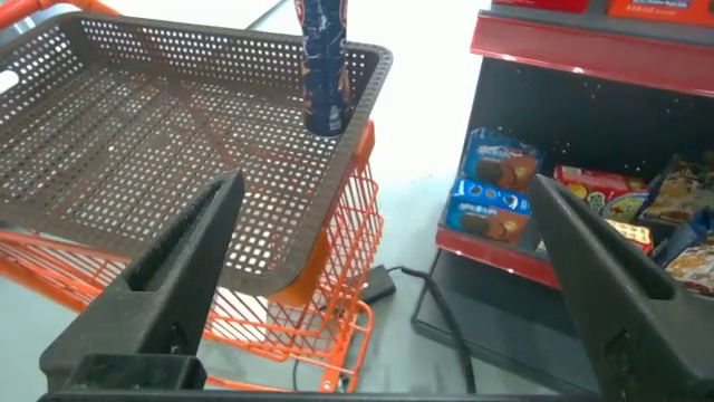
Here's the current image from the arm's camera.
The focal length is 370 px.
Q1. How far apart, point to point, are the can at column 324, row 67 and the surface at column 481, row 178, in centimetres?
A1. 46.1 cm

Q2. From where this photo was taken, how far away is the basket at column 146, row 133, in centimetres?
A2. 48.7 cm

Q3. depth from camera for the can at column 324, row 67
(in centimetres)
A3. 39.2 cm

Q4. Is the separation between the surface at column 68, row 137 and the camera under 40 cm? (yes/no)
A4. no

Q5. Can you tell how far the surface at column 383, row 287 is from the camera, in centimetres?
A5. 110.9 cm

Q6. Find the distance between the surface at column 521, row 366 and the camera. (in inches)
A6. 36.1 in

